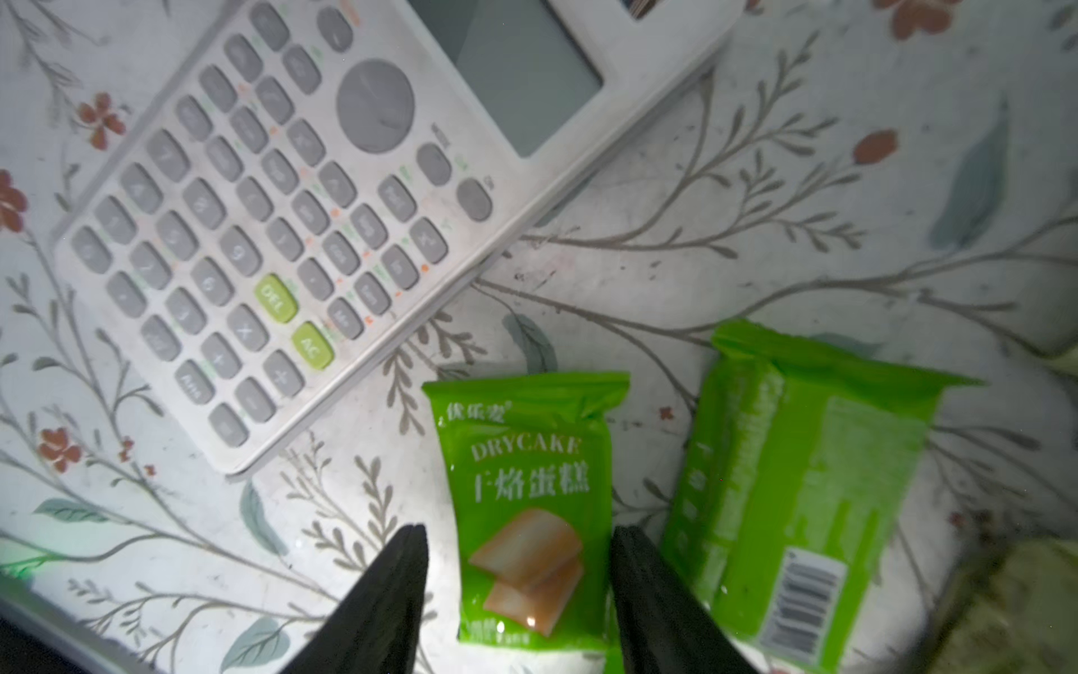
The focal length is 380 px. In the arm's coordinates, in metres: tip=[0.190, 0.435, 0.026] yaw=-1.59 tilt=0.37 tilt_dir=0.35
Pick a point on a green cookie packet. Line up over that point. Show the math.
Green cookie packet: pixel (529, 495)
Where the gripper would land: (525, 545)
Error right in the picture ≈ 0.002 m
Error up in the picture ≈ 0.013 m
Picture right, in the arm's axes = (cos(yaw), sin(yaw)) = (cos(-1.59), sin(-1.59)) = (-0.019, -1.000)
Picture up, in the arm's axes = (-sin(yaw), cos(yaw)) = (1.000, -0.019)
Move = error right × picture right + error up × picture up = 0.002 × (-0.019, -1.000) + 0.013 × (1.000, -0.019) = (0.013, -0.002) m
Goal = tip + move = (0.190, 0.435) + (0.013, -0.002) = (0.203, 0.433) m
Length of the move = √(0.013² + (-0.002)²) = 0.013 m
Lined up before the move (within 0.02 m)? 0.013 < 0.02, so yes
